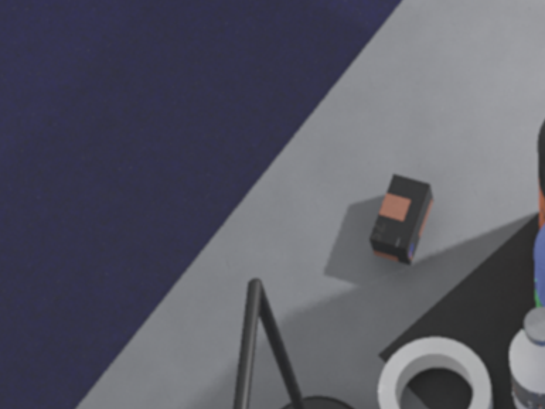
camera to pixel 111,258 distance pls Maybe 2.60 metres.
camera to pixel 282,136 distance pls Maybe 2.63 metres.
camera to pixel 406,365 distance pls Maybe 1.50 metres.
